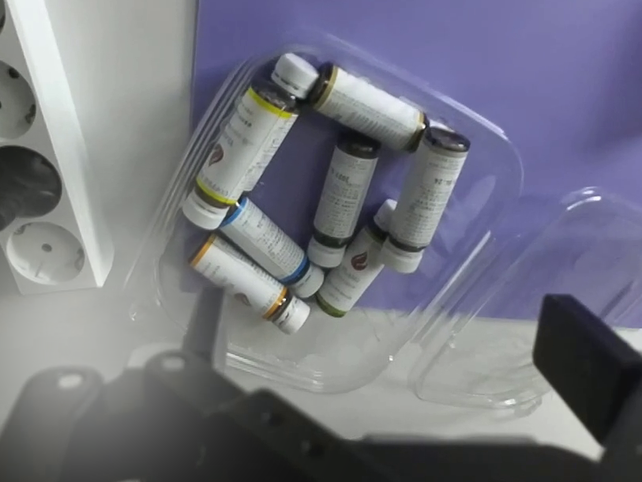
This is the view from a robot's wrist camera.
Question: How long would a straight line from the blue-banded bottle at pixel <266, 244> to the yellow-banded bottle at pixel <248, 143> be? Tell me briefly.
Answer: Just about 77 millimeters.

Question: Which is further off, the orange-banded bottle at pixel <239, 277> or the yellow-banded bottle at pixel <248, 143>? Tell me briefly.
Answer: the orange-banded bottle

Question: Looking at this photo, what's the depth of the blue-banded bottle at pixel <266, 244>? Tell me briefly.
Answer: About 333 millimeters.

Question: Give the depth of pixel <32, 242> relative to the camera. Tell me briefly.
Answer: Depth: 312 millimeters.

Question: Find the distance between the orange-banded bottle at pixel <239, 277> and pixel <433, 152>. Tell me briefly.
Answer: 131 millimeters or so.

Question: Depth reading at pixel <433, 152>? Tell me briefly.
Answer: 293 millimeters.

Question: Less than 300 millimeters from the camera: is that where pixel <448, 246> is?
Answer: No.

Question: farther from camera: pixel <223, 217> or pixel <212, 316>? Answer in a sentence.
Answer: I'd go with pixel <223, 217>.

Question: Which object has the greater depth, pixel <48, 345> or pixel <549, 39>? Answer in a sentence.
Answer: Pixel <48, 345> is deeper.

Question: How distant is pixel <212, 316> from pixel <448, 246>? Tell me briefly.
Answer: roughly 258 millimeters

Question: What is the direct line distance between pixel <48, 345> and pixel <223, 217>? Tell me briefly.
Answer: About 169 millimeters apart.

